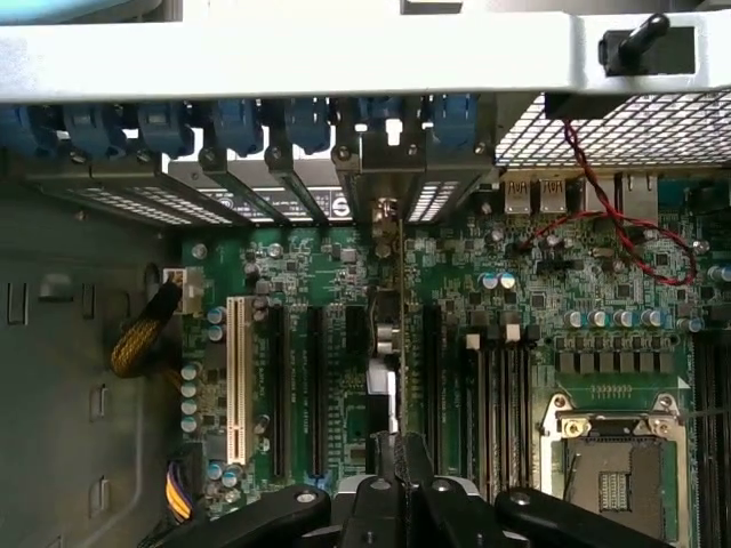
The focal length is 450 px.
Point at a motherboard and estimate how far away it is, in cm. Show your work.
Pixel: (544, 365)
Edge pixels: (183, 356), (717, 365)
Size in pixels = √((717 − 183)² + (365 − 356)²) = 534 px
Real size ≈ 28.6 cm
Depth = focal length × real size ÷ size in pixels = 450 × 28.6 ÷ 534 = 24.1 cm
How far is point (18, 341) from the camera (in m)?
0.145
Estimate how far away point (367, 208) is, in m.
0.200
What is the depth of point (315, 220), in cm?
23.5
